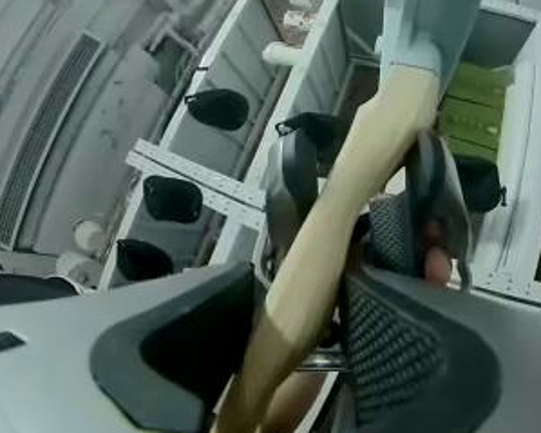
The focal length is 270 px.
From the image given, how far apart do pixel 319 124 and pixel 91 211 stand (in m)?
1.571

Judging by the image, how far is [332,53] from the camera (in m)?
1.081

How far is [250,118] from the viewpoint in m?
1.517

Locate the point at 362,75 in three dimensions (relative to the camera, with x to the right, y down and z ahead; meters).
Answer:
(0.541, -0.810, 1.395)

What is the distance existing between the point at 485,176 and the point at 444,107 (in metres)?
0.496

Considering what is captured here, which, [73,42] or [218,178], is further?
[73,42]

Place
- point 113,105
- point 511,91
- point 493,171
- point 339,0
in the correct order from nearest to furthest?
point 493,171, point 511,91, point 339,0, point 113,105

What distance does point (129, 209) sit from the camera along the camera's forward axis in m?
1.058

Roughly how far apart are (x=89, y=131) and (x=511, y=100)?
2081 mm

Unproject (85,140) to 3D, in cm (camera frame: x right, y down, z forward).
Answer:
(-107.7, -37.5, 141.7)

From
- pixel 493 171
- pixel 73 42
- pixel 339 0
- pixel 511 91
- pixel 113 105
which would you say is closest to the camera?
pixel 493 171

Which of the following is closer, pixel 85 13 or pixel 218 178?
pixel 218 178

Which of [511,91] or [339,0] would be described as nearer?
[511,91]

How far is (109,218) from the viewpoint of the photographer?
1357 millimetres

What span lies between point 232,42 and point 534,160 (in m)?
1.282

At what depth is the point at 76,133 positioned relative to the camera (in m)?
1.377

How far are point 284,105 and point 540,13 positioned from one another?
41.44 inches

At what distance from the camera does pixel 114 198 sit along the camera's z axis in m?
1.760

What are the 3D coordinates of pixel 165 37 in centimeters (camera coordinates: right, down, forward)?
(-72.9, -112.0, 149.7)

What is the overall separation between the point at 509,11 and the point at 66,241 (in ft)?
8.229

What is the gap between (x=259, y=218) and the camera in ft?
2.737

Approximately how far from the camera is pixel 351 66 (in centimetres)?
140.6

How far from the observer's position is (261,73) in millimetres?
1411
